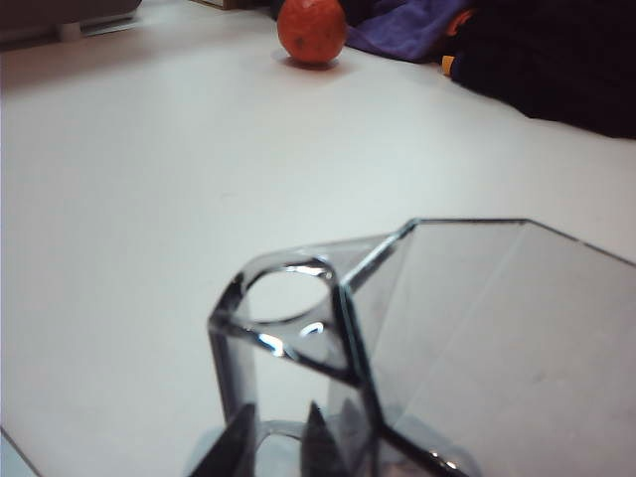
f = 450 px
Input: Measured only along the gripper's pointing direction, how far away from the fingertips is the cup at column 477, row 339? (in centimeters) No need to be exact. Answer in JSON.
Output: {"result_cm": 11}
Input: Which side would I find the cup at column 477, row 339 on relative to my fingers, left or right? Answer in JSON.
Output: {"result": "right"}
